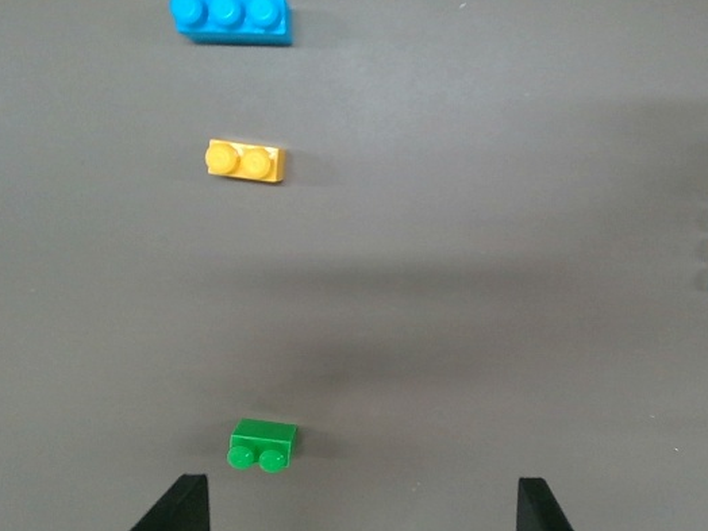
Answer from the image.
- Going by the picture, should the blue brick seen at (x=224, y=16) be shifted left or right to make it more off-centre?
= left
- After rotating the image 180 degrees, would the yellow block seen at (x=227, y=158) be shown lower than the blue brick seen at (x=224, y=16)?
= no
